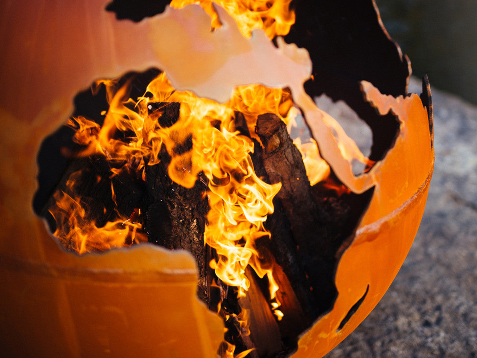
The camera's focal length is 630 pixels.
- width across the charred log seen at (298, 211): 8.1 cm.
